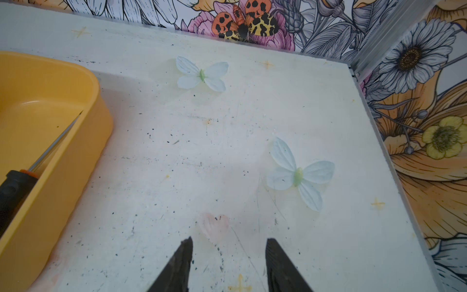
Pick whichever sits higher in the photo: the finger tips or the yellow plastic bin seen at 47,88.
the yellow plastic bin seen at 47,88
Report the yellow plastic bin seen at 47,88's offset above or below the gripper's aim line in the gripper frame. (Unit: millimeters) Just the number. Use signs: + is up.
61
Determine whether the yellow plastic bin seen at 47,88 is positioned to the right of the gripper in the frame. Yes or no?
no
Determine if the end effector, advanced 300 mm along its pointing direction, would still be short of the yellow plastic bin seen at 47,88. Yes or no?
no
